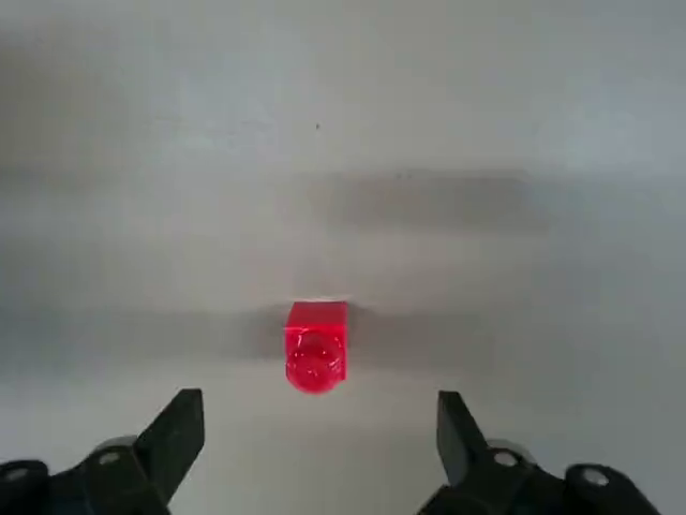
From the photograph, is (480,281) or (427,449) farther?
(427,449)

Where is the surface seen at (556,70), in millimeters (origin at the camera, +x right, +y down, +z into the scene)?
(109, -99, 212)

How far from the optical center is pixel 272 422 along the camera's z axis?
260mm

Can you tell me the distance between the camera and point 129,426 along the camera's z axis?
261 mm

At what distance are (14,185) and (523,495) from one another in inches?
10.85

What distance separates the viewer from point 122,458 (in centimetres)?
9.7

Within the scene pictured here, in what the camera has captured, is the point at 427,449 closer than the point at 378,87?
No

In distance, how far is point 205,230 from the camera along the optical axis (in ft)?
0.76

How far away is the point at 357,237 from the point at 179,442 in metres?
0.14

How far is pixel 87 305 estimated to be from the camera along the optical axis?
0.796 feet

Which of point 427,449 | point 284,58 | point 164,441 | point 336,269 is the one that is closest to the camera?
point 164,441

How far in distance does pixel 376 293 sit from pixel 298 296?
45 mm

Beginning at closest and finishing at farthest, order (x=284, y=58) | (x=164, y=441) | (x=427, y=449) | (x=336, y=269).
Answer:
1. (x=164, y=441)
2. (x=284, y=58)
3. (x=336, y=269)
4. (x=427, y=449)

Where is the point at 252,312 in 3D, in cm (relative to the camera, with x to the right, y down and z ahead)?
(-5.4, 2.9, 24.2)

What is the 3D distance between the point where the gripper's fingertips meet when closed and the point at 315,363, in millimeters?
45

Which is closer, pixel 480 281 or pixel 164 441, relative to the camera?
pixel 164 441

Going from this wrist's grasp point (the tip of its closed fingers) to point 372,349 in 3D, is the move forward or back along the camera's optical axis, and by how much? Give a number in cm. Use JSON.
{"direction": "forward", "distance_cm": 9.2}

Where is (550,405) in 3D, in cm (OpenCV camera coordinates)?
(12.8, 8.8, 25.8)

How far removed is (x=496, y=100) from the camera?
0.706ft

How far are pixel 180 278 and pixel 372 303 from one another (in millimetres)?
111

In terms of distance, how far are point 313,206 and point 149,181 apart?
0.09 m

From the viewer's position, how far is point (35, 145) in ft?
0.73

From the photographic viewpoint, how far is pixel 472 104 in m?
0.22

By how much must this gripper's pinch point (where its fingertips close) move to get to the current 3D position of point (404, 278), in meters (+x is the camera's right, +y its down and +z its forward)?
(0.042, -0.042, 0.082)

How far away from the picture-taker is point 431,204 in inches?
8.97

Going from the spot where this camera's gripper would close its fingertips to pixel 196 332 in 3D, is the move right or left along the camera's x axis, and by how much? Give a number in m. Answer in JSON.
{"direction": "left", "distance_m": 0.079}

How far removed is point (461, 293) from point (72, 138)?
0.754 feet
